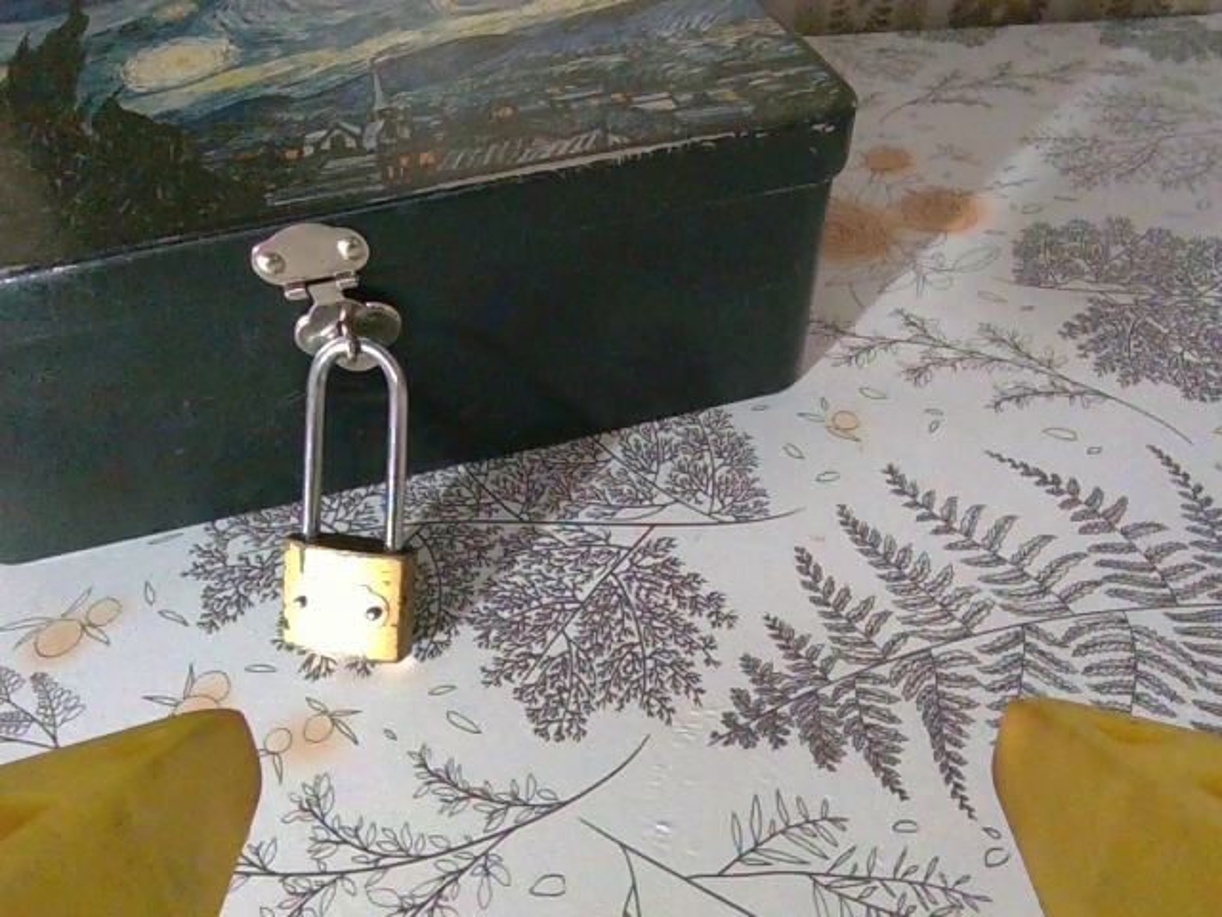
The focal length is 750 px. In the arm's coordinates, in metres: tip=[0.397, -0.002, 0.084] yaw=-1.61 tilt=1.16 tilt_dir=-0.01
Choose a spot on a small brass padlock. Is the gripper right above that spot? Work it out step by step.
Small brass padlock: pixel (348, 598)
Going straight down, the gripper lands at: (647, 874)
Gap right in the picture ~ -0.064 m
Gap up in the picture ~ 0.052 m
Picture right, in the arm's axes = (cos(yaw), sin(yaw)) = (cos(-1.61), sin(-1.61)) = (-0.039, -0.999)
Picture up, in the arm's axes = (-sin(yaw), cos(yaw)) = (0.999, -0.039)
Move = gap right * picture right + gap up * picture up = -0.064 * (-0.039, -0.999) + 0.052 * (0.999, -0.039) = (0.054, 0.062) m
New position = tip + move = (0.397, -0.002) + (0.054, 0.062) = (0.451, 0.060) m
Length of the move = sqrt(0.054**2 + 0.062**2) = 0.082 m
Lined up (within 0.02 m)? 0.082 >= 0.02, so no
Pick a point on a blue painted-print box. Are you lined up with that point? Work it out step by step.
Blue painted-print box: pixel (480, 115)
Going straight down, the gripper lands at: (647, 874)
Gap right in the picture ~ -0.029 m
Gap up in the picture ~ 0.135 m
Picture right, in the arm's axes = (cos(yaw), sin(yaw)) = (cos(-1.61), sin(-1.61)) = (-0.039, -0.999)
Picture up, in the arm's axes = (-sin(yaw), cos(yaw)) = (0.999, -0.039)
Move = gap right * picture right + gap up * picture up = -0.029 * (-0.039, -0.999) + 0.135 * (0.999, -0.039) = (0.136, 0.024) m
New position = tip + move = (0.397, -0.002) + (0.136, 0.024) = (0.533, 0.022) m
Length of the move = sqrt(0.136**2 + 0.024**2) = 0.138 m
Lined up (within 0.02 m)? 0.138 >= 0.02, so no
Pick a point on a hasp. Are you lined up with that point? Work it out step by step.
Hasp: pixel (316, 258)
Going straight down, the gripper lands at: (647, 874)
Gap right in the picture ~ -0.061 m
Gap up in the picture ~ 0.096 m
Picture right, in the arm's axes = (cos(yaw), sin(yaw)) = (cos(-1.61), sin(-1.61)) = (-0.039, -0.999)
Picture up, in the arm's axes = (-sin(yaw), cos(yaw)) = (0.999, -0.039)
Move = gap right * picture right + gap up * picture up = -0.061 * (-0.039, -0.999) + 0.096 * (0.999, -0.039) = (0.098, 0.057) m
New position = tip + move = (0.397, -0.002) + (0.098, 0.057) = (0.495, 0.055) m
Length of the move = sqrt(0.098**2 + 0.057**2) = 0.113 m
Lined up (within 0.02 m)? 0.113 >= 0.02, so no
